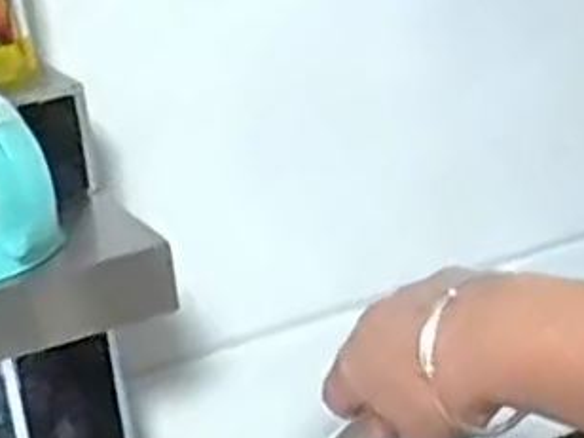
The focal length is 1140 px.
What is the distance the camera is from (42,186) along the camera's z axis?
1.756 feet

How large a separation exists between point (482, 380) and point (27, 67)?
37.3 cm

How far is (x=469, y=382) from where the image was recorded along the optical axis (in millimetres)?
441

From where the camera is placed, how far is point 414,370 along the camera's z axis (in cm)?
46.5

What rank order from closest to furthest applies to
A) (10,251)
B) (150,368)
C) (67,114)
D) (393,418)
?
(393,418) → (10,251) → (67,114) → (150,368)

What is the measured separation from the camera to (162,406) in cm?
86.7

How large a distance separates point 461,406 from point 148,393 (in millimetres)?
447

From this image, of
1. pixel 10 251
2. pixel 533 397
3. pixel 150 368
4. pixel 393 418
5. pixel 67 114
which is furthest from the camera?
pixel 150 368

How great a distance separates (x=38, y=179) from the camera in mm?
532

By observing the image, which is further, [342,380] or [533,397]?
[342,380]

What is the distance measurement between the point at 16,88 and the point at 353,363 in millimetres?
305

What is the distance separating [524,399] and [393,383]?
0.228 feet

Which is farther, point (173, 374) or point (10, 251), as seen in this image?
point (173, 374)

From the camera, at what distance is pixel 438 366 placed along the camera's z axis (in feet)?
1.482

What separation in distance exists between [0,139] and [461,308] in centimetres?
22.3

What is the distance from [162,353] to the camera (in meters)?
0.856

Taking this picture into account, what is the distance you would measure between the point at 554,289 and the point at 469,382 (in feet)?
0.160

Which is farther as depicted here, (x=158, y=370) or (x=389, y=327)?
(x=158, y=370)

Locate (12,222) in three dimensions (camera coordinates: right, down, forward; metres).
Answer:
(-0.134, 0.002, 0.540)

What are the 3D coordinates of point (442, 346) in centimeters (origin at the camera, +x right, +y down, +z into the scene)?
(5.9, 5.0, 45.2)

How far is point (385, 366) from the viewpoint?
481mm

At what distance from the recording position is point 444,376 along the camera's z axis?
449 mm

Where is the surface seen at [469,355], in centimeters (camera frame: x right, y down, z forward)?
(6.8, 5.3, 44.3)
